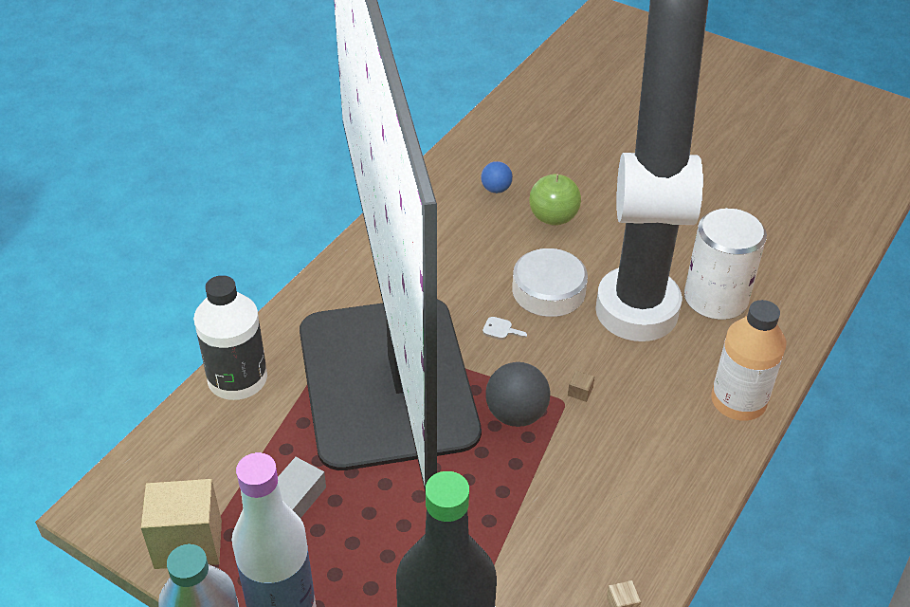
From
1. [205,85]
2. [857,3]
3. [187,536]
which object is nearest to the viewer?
[187,536]

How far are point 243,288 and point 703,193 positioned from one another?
1.350m

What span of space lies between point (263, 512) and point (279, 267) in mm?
1749

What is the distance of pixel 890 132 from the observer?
5.168ft

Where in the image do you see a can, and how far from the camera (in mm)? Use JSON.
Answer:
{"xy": [549, 282], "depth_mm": 1316}

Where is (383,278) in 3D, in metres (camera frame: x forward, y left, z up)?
(1.082, 0.067, 0.023)

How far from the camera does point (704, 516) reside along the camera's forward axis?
1140 mm

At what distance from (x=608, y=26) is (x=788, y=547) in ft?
3.322

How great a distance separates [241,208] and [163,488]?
175.4 cm

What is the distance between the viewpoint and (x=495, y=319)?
51.89 inches

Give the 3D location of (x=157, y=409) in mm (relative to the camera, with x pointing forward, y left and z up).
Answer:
(1227, 313, -111)

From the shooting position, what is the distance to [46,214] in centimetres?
273.8

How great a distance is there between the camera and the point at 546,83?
164.5cm

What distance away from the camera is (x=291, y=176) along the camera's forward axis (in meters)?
2.845

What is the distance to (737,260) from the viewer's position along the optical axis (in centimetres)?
125.5

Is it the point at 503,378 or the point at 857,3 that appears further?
the point at 857,3

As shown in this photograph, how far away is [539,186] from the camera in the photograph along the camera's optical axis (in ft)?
4.614

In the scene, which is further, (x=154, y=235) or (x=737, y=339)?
(x=154, y=235)
